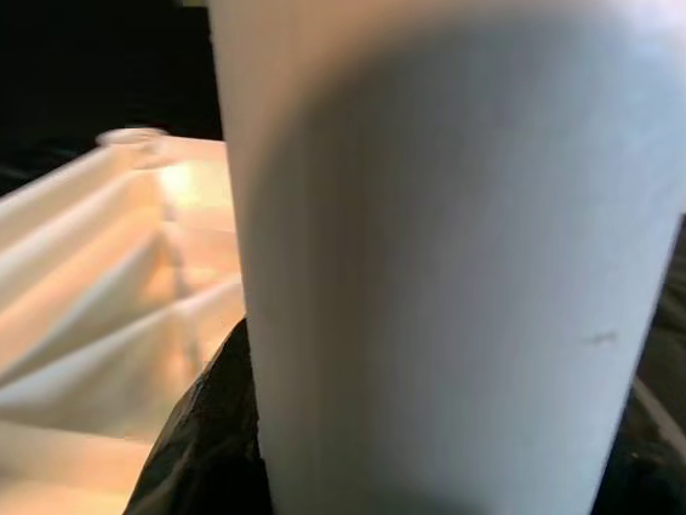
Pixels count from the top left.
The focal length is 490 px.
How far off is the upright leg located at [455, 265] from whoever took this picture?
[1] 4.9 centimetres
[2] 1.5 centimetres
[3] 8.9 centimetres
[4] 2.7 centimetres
[1] 4.9 centimetres
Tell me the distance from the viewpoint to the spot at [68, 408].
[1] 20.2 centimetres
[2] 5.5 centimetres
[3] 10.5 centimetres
[1] 20.2 centimetres
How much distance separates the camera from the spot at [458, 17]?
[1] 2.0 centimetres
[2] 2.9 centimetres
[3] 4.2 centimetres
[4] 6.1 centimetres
[3] 4.2 centimetres
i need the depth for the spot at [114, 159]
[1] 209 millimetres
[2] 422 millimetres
[2] 422 millimetres
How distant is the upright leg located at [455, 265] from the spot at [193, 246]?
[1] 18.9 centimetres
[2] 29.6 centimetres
[2] 29.6 centimetres
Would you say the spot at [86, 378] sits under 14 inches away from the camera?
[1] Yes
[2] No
[1] Yes
